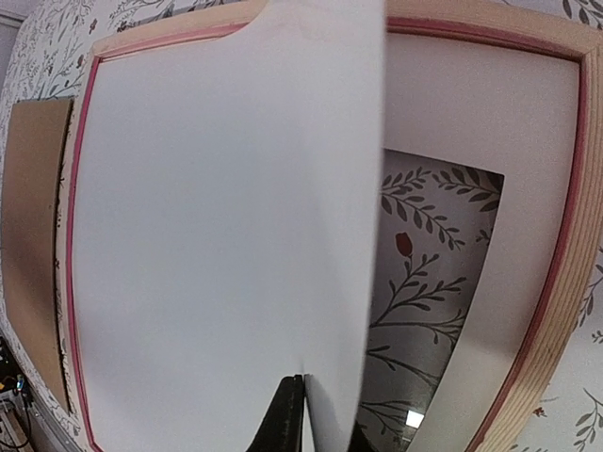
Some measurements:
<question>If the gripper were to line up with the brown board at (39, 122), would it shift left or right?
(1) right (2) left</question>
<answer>2</answer>
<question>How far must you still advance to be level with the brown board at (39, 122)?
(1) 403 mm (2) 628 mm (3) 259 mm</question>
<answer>3</answer>
